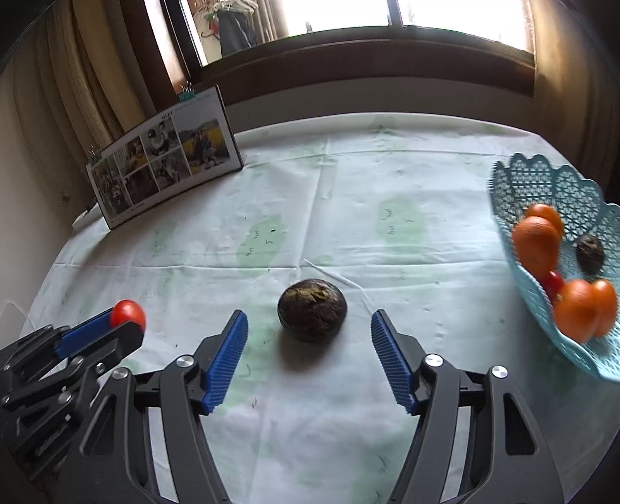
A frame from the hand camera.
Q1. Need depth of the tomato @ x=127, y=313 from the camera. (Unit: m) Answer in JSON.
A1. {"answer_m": 0.113}

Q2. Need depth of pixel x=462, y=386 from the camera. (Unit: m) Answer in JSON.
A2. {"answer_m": 0.061}

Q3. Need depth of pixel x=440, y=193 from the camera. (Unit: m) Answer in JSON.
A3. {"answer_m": 0.206}

